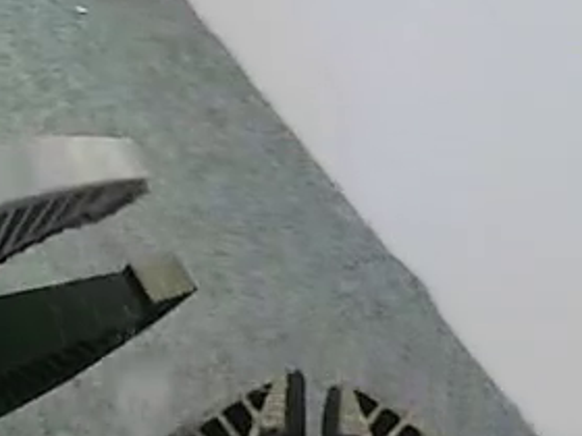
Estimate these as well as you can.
From point 267,273, how far is point 190,196? (in centimetres) Roughly is fine. 7 centimetres
I'm trying to figure out if point 260,434 or point 190,196 is closer to the camera. Which? point 260,434
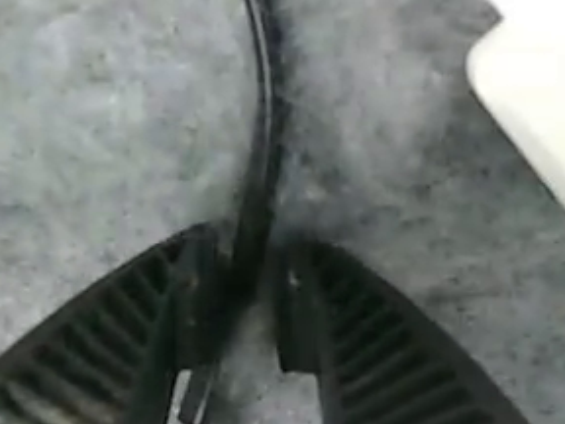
From point 554,340, how far is point 116,32? (in centimetres) Roughly is fine. 7 centimetres
